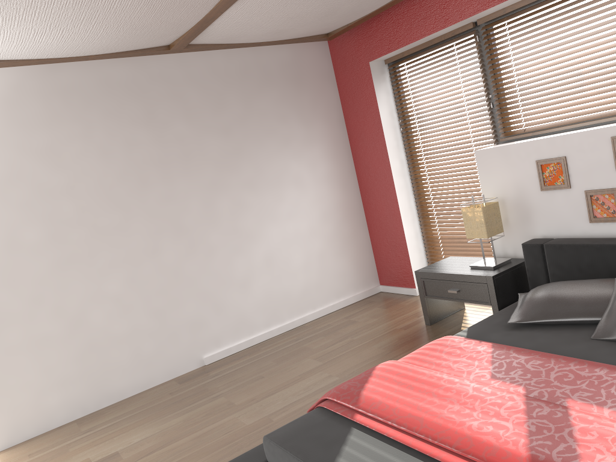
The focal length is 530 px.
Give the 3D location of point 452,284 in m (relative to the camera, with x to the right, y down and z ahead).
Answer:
(1.00, 0.37, 3.70)

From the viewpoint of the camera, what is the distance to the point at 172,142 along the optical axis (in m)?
4.15

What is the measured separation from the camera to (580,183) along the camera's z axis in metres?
3.22

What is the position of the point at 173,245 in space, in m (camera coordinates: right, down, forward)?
(-1.04, 0.11, 4.14)

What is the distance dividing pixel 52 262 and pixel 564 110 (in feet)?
11.8

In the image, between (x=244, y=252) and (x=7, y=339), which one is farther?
(x=244, y=252)

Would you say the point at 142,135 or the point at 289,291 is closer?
the point at 142,135

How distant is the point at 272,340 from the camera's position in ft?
14.7

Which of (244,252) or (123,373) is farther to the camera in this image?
(244,252)

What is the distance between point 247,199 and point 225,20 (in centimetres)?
156

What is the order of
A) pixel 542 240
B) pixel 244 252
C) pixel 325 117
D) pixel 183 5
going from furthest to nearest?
pixel 325 117
pixel 244 252
pixel 542 240
pixel 183 5

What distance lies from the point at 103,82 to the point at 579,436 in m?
3.65

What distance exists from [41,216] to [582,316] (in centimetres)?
336

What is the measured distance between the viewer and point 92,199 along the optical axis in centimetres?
383

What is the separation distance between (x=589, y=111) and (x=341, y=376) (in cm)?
229

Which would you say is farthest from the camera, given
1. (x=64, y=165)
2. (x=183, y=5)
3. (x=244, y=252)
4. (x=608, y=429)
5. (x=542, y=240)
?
(x=244, y=252)

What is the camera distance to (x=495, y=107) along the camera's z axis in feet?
12.7

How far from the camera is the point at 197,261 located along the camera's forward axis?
4.24 meters

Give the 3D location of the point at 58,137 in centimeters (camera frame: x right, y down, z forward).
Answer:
(-174, -65, 371)

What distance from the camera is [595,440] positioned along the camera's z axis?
163 centimetres

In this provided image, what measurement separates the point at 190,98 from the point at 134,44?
0.85m

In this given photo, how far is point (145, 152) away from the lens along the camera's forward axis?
4038 mm

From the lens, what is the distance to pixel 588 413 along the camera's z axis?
1.79 metres
